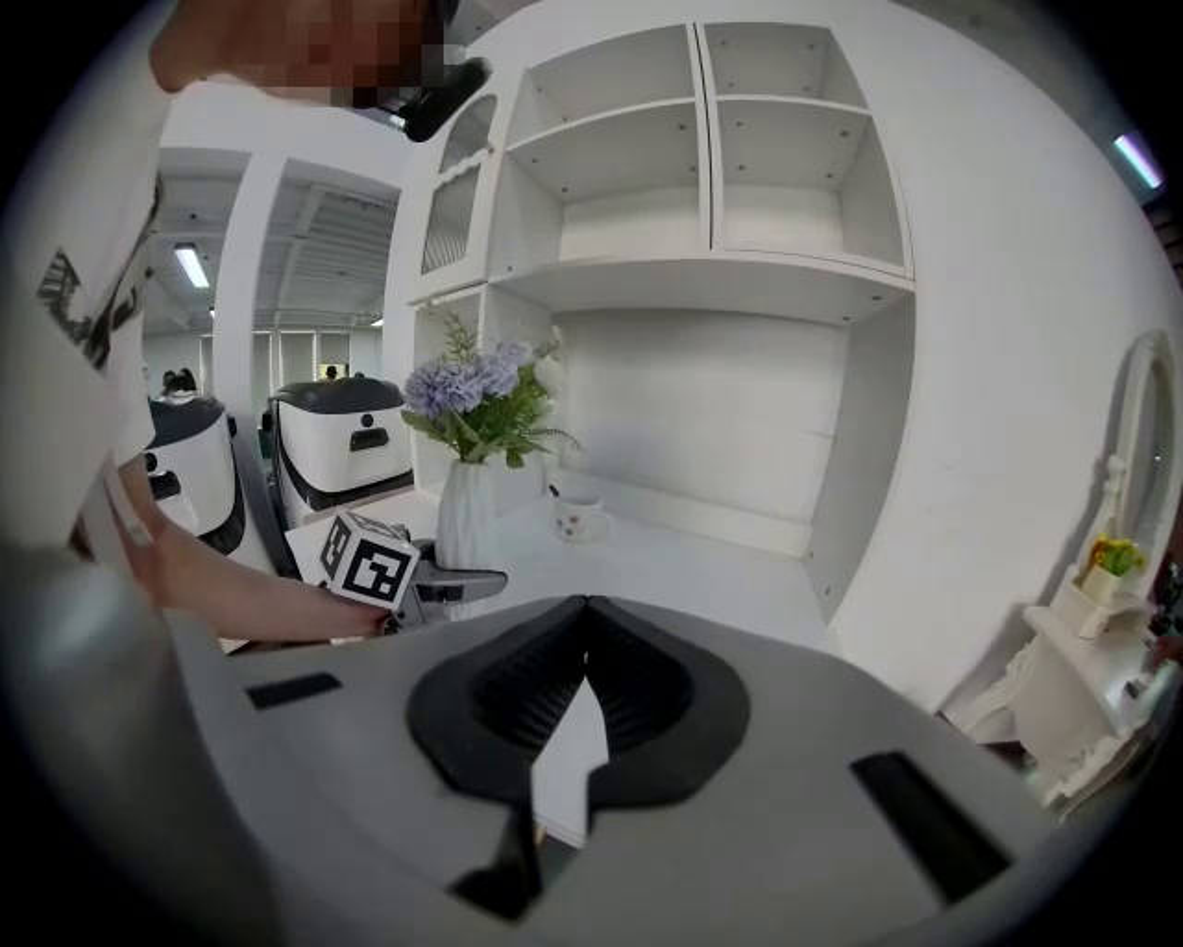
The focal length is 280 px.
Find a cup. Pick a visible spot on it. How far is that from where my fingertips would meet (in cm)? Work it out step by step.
Where the fingertips would meet: at (574, 599), depth ≈ 10.7 cm
Cup: at (581, 520), depth ≈ 53.1 cm
Forward = object depth − fingertip depth = 53.1 − 10.7 = 42.4 cm
Right of the fingertips ≈ -1.4 cm
Down from the fingertips ≈ 4.8 cm
Total distance = √(forward² + right² + down²) = √(42.4² + (-1.4)² + 4.8²) = 42.7 cm
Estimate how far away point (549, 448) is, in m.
0.79
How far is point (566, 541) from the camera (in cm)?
55.5
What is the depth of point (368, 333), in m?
3.84
